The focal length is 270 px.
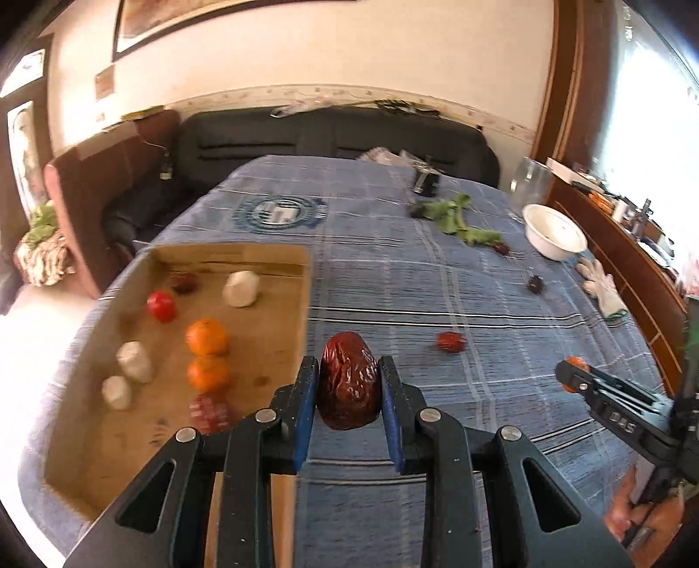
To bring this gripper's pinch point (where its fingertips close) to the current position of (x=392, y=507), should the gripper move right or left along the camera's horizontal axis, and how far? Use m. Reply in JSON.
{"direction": "right", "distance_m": 0.031}

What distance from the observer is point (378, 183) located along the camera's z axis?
55.6 centimetres

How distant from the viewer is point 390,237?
0.395 metres

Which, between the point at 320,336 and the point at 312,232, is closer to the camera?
the point at 320,336

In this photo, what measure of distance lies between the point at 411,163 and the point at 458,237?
663 mm

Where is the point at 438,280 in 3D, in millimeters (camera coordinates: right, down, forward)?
(110, -17, 316)

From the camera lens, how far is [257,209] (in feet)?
1.404

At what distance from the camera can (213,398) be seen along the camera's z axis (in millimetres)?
164

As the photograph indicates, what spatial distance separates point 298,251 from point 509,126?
1684mm

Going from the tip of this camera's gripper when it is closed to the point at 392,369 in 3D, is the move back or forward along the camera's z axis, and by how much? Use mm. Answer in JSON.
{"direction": "back", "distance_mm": 22}

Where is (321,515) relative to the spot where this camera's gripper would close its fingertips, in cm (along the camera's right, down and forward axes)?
(-1.8, 11.4, 0.4)

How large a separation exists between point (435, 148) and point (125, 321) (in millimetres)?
1415

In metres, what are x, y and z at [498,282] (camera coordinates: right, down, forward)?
(0.210, -0.016, 0.334)

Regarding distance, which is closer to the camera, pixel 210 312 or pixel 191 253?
pixel 210 312

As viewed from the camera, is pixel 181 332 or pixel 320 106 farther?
pixel 320 106

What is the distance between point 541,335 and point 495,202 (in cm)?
43.0

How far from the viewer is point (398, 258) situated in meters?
0.351

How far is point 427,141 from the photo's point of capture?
1.169 m

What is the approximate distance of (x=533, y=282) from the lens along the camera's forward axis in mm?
328

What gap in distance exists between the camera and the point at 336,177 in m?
0.565

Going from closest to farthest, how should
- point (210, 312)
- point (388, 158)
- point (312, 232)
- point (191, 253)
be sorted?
point (210, 312)
point (191, 253)
point (312, 232)
point (388, 158)

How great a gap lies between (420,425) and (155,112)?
193.7 centimetres

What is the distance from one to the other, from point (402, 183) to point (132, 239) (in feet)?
4.123

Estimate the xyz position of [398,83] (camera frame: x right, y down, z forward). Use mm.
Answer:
(282, -1187, 1152)

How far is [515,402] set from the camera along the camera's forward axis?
0.207m

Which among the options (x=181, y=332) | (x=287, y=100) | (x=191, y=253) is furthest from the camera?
(x=287, y=100)

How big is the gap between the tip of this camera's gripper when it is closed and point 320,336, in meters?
0.123
